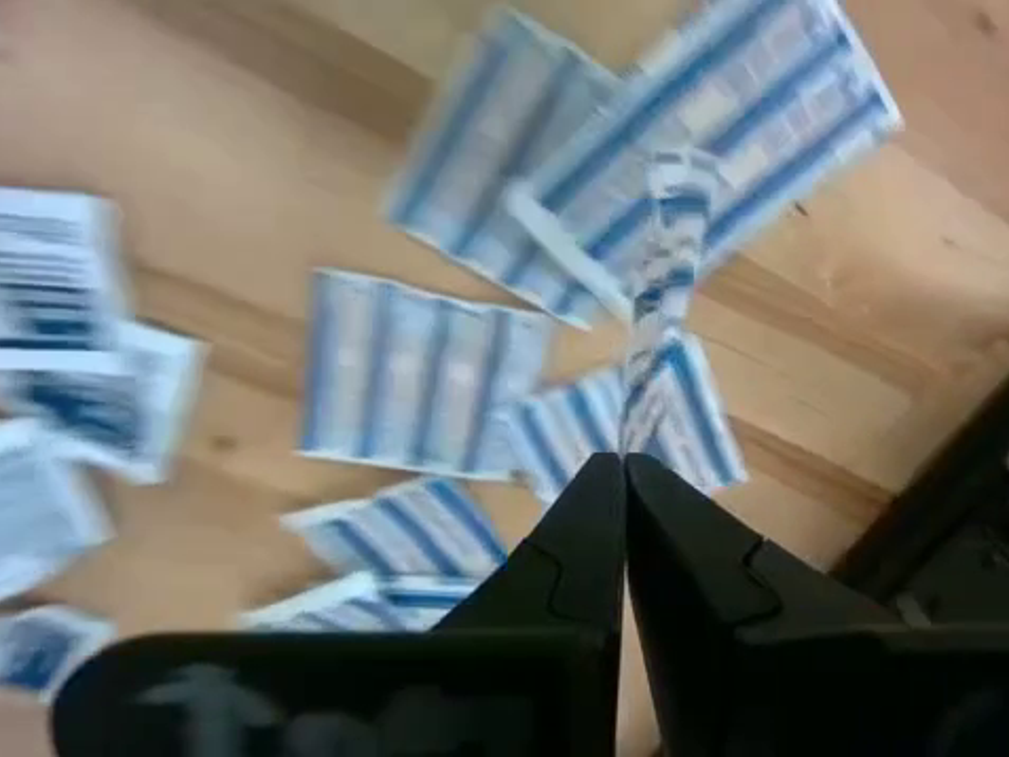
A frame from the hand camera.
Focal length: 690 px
Would the blue-striped packet @ (422, 358) make it through a 88 millimetres-wide passage? (Y/N)
Y
What's the z-distance of the blue-striped packet @ (422, 358) from the camera, in millimetres? Answer in a sentence.
The blue-striped packet @ (422, 358) sits about 196 millimetres away.
Work out how far the white blue-printed paper bandage packet @ (525, 91) is from the camera's viewpoint. (Unit: millimetres) Answer in a sentence.
Its depth is about 165 millimetres.
